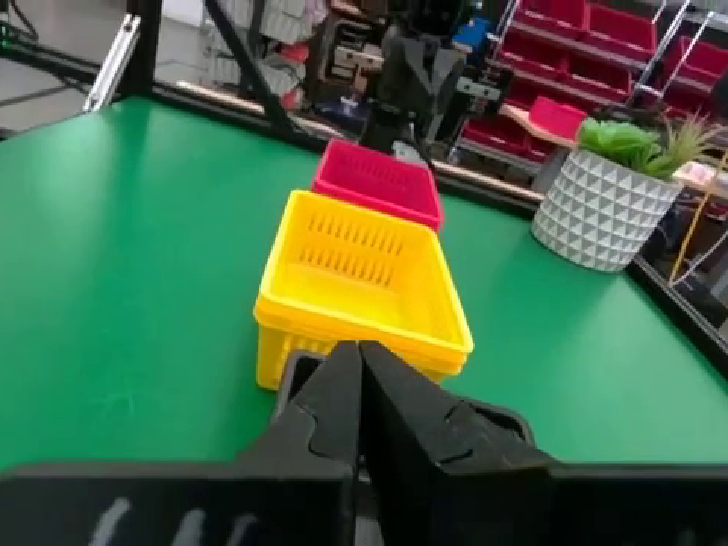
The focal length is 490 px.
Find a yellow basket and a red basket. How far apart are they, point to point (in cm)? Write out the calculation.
Yellow basket: pixel (358, 285), depth ≈ 38.1 cm
Red basket: pixel (621, 32), depth ≈ 330.6 cm
Gap across the image ≈ 265.3 cm
Depth gap = 330.6 - 38.1 = 292.5 cm
Distance = sqrt(gap across the image^2 + depth gap^2) = sqrt(265.3^2 + 292.5^2) = 394.9 cm
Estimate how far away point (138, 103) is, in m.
0.65
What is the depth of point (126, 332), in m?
0.29
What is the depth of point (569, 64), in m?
3.43
